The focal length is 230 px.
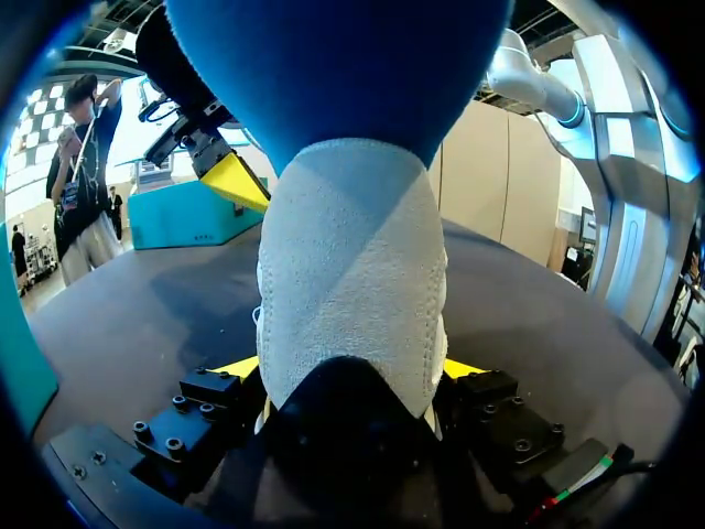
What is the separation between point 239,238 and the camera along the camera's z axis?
47.4cm

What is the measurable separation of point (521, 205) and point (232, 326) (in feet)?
9.31

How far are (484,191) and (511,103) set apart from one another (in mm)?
2683

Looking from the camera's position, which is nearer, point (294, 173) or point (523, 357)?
point (294, 173)

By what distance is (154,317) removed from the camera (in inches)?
6.82

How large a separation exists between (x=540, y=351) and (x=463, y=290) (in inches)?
4.92

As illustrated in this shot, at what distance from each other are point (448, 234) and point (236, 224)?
0.52m

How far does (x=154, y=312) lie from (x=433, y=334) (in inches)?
10.45

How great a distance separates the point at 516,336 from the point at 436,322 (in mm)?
168

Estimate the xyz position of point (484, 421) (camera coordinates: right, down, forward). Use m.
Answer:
(0.038, 0.043, 0.047)

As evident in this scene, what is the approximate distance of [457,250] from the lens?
41.5 centimetres

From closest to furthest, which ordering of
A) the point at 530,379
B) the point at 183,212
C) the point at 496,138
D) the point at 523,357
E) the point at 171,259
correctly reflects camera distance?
1. the point at 530,379
2. the point at 523,357
3. the point at 171,259
4. the point at 183,212
5. the point at 496,138

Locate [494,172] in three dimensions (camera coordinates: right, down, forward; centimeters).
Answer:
(149.2, -101.3, 193.4)

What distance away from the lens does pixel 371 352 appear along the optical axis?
0.179ft

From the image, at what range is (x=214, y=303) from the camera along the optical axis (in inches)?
8.39

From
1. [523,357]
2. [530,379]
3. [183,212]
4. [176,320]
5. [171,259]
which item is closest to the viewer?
[530,379]

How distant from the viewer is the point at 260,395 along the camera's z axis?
7.6cm

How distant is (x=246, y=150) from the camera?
2263 mm

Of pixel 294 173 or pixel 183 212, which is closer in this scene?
pixel 294 173

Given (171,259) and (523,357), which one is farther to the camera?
(171,259)

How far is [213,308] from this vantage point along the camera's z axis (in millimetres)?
204

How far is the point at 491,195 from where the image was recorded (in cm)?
203.4

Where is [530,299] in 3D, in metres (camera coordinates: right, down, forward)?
(0.226, 0.037, 0.228)
